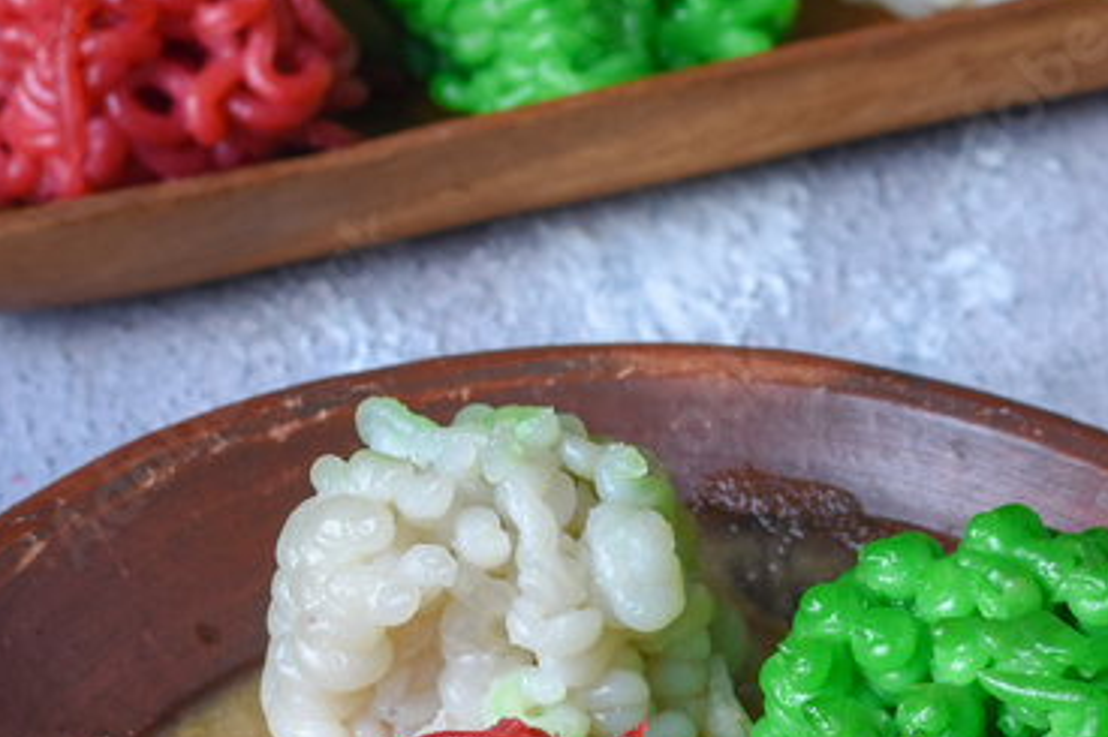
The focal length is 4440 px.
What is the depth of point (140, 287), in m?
0.666
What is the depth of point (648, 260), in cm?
69.7
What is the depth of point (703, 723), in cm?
54.5
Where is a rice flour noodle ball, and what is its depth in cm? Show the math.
Location: (492, 609)
Edge pixels: (269, 621), (715, 597)
Span in the image = √((715 - 269)² + (621 - 597)²) = 447 px
Physical span ≈ 5.4 cm
Distance from the camera = focal length · physical span / span in the image = 4440 · 5.4 / 447 = 53.6 cm
